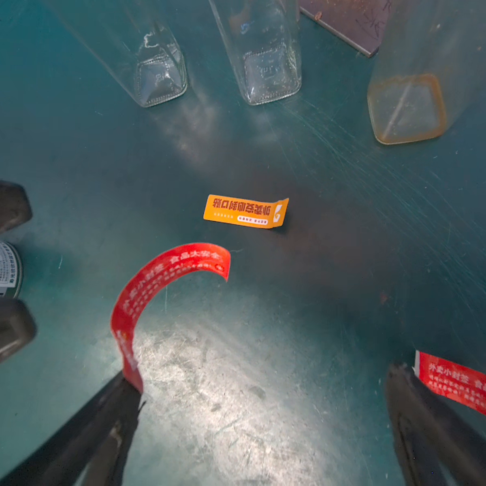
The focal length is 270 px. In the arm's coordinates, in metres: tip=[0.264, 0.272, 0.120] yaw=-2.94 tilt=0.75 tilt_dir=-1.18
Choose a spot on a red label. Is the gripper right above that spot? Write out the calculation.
Red label: at (449, 378)
Going straight down, the gripper lands at: (284, 346)
Offset right in the picture ≈ 0.106 m
Offset up in the picture ≈ -0.015 m
Picture right, in the arm's axes = (cos(yaw), sin(yaw)) = (cos(-2.94), sin(-2.94)) = (-0.980, -0.200)
Picture up, in the arm's axes = (-sin(yaw), cos(yaw)) = (0.200, -0.980)
Move = offset right · picture right + offset up · picture up = 0.106 · (-0.980, -0.200) + (-0.015) · (0.200, -0.980) = (-0.107, -0.007) m
Target = tip + move = (0.264, 0.272) + (-0.107, -0.007) = (0.157, 0.265) m
Length of the move = √((-0.107)² + (-0.007)²) = 0.107 m
Lined up (within 0.02 m)? 0.107 ≥ 0.02, so no
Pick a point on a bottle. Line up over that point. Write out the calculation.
Bottle: at (257, 24)
Going straight down, the gripper lands at: (284, 346)
Offset right in the picture ≈ -0.008 m
Offset up in the picture ≈ 0.198 m
Picture right, in the arm's axes = (cos(yaw), sin(yaw)) = (cos(-2.94), sin(-2.94)) = (-0.980, -0.200)
Picture up, in the arm's axes = (-sin(yaw), cos(yaw)) = (0.200, -0.980)
Move = offset right · picture right + offset up · picture up = -0.008 · (-0.980, -0.200) + 0.198 · (0.200, -0.980) = (0.047, -0.192) m
Target = tip + move = (0.264, 0.272) + (0.047, -0.192) = (0.311, 0.080) m
Length of the move = √(0.047² + (-0.192)²) = 0.198 m
Lined up before the move (within 0.02 m)? 0.198 ≥ 0.02, so no
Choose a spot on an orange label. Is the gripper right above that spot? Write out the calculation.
Orange label: at (225, 209)
Going straight down, the gripper lands at: (284, 346)
Offset right in the picture ≈ -0.048 m
Offset up in the picture ≈ 0.101 m
Picture right, in the arm's axes = (cos(yaw), sin(yaw)) = (cos(-2.94), sin(-2.94)) = (-0.980, -0.200)
Picture up, in the arm's axes = (-sin(yaw), cos(yaw)) = (0.200, -0.980)
Move = offset right · picture right + offset up · picture up = -0.048 · (-0.980, -0.200) + 0.101 · (0.200, -0.980) = (0.067, -0.089) m
Target = tip + move = (0.264, 0.272) + (0.067, -0.089) = (0.331, 0.183) m
Length of the move = √(0.067² + (-0.089)²) = 0.111 m
Lined up (within 0.02 m)? 0.111 ≥ 0.02, so no
